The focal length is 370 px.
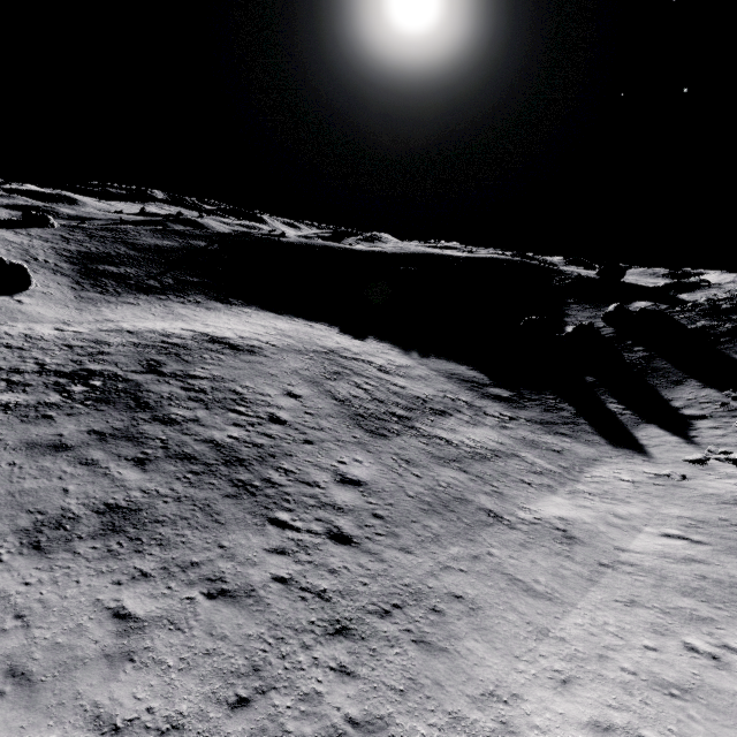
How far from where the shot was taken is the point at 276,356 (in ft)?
88.8

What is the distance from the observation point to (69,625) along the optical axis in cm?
884

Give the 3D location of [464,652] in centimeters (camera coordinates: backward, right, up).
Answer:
(-974, 254, -750)

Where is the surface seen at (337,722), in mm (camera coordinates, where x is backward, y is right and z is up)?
(-7875, -652, -7567)

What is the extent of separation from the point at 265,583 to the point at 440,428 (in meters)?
13.3

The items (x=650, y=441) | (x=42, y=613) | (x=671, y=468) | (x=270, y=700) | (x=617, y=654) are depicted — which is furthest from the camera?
(x=650, y=441)

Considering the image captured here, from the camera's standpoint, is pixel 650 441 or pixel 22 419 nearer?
pixel 22 419

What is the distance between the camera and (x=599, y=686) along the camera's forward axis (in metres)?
9.12

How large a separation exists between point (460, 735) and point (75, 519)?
12.4 m

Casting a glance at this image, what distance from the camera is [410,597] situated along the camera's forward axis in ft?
36.5

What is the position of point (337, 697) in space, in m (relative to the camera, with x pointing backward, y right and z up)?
(-8.33, -0.69, -7.43)

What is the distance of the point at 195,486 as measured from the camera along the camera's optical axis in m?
14.0

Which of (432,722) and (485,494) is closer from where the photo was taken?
(432,722)

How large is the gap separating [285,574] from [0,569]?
7.47m

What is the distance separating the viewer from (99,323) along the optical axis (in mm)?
29469

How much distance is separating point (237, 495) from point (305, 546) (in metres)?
3.50

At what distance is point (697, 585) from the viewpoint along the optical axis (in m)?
12.1

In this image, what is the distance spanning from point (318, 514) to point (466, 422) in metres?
12.6

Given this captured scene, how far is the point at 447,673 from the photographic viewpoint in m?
9.17

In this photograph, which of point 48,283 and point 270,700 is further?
point 48,283

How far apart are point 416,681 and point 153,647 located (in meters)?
6.30

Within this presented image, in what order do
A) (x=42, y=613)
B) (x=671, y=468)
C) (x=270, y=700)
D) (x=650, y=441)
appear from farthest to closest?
(x=650, y=441) > (x=671, y=468) > (x=42, y=613) > (x=270, y=700)

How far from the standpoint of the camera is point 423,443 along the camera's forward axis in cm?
1959
